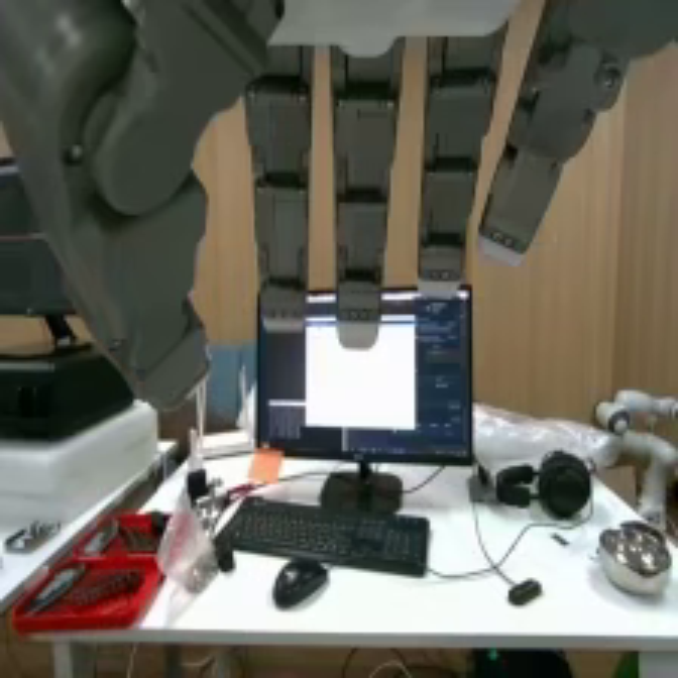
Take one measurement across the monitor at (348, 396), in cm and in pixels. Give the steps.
Real size ≈ 53.5 cm
Edge pixels: (258, 396), (470, 396)
Apparent size = 470 - 258 = 212 px
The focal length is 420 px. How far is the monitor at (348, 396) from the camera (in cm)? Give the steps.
Distance = focal length · real size / apparent size = 420 · 53.5 / 212 = 106.0 cm
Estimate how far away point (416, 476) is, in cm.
113.7
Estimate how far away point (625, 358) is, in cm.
272.9
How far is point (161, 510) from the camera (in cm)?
100.4
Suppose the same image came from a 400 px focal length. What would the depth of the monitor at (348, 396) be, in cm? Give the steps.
Distance = focal length · real size / apparent size = 400 · 53.5 / 212 = 100.9 cm
